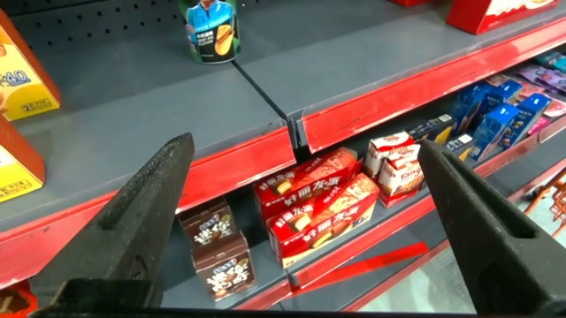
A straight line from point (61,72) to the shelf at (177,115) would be 191 millimetres long.
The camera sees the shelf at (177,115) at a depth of 313 millimetres.
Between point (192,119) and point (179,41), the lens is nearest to point (192,119).
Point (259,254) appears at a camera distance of 633 millimetres.
